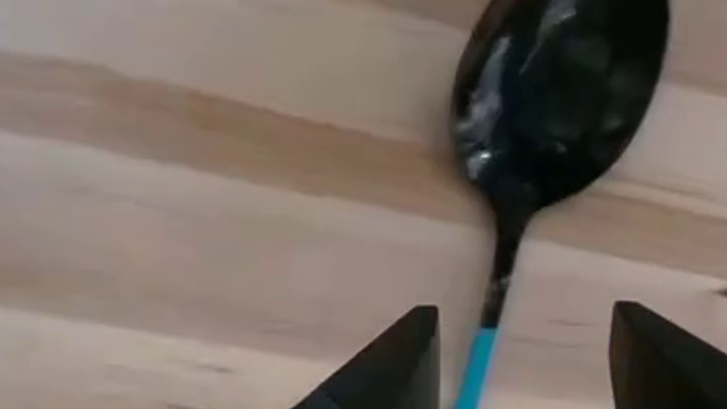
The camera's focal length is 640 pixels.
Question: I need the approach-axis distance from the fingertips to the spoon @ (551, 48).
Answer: Roughly 1.1 inches

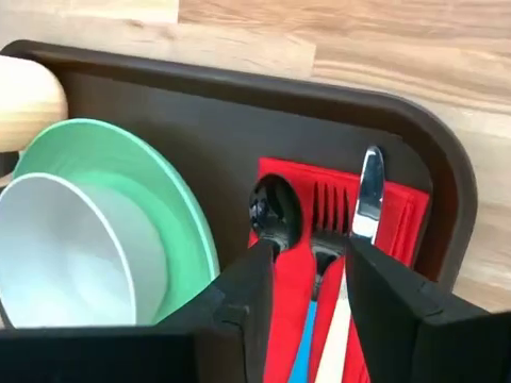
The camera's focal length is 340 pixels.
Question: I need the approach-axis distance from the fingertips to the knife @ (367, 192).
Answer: Roughly 4.4 inches

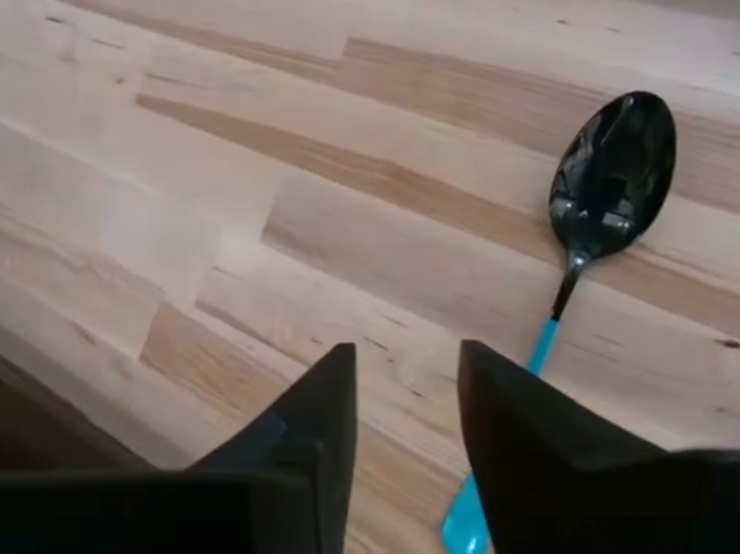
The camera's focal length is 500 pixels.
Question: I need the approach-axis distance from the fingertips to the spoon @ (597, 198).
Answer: Roughly 4.0 inches

